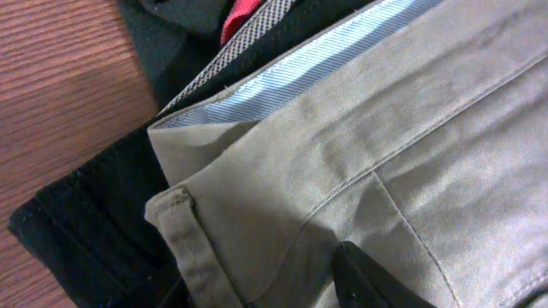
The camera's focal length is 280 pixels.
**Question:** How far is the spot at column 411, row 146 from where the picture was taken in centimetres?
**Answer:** 10.7

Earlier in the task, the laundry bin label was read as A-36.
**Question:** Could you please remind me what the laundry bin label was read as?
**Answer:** The laundry bin label was read as A-36.

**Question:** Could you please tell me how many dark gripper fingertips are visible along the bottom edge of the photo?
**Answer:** There are two dark gripper fingertips visible.

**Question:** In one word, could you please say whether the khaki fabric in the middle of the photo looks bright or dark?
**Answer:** Bright

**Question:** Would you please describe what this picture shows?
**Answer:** A close-up view shows a khaki piece of fabric with stitched seams and a blue striped inner band lying over black fabric on a brown wood-grain surface, with dark gripper tips at the bottom edge.

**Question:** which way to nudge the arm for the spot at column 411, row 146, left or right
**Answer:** right

